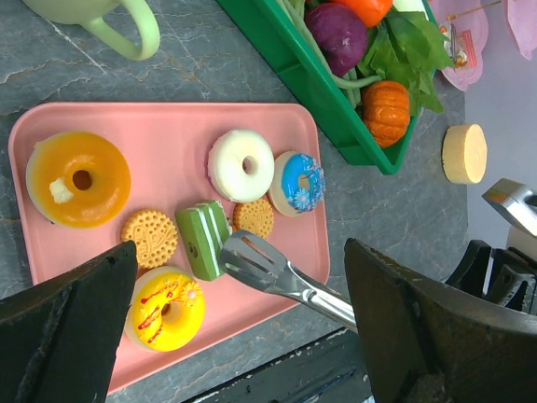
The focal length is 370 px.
Prompt: Along the gripper's pointing direction, how far is the fingertip plane from the yellow donut at pixel 77,176 (centimetres)?
Response: 9.3

Prompt: What about the white donut at pixel 241,158, within 40 cm of the jaw tips? Yes or no?
Response: yes

Prompt: Lateral offset direction of the yellow donut at pixel 77,176 relative to the TCP: left or right?
Response: left

Prompt: Gripper needs to go left or right to reach the blue donut at pixel 304,200?
Response: right

Prompt: how far forward must the claw go to be level with the pink tray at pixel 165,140
(Unit: centimetres)
Response: 16.4

Prompt: How far do I shift left or right to line up with the pink tray (centimetres)? Count right as positive.
Response: -6.6

